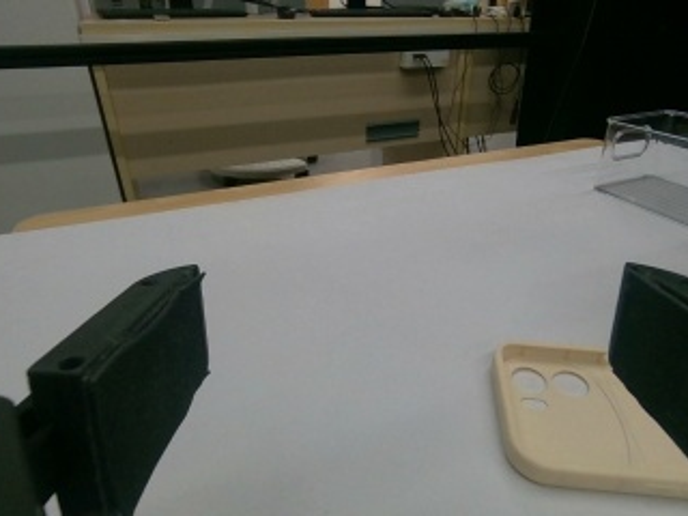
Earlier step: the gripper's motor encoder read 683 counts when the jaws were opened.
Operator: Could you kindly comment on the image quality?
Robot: The image is somewhat soft and grainy, with rather dim lighting.
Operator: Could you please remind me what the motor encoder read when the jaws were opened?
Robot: The motor encoder read 683 counts.
Operator: Checking: how far is the case near column 590, row 420 from my camera right now? Round it. Use a full sentence.
Robot: The depth of the case near column 590, row 420 is 22 cm.
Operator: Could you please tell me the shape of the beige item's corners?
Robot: Smoothly rounded
Operator: How far does the spot at pixel column 579, row 22 lie from the point of view of this shot? Round it. Use a full sentence.
Robot: Along the camera's viewing axis, the spot at pixel column 579, row 22 is 133 cm out.
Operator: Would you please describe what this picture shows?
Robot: Two dark gripper fingers reach over a white tabletop with a beige phone case at the lower right, a clear container at the far right, and a wooden desk with hanging cables in the background.
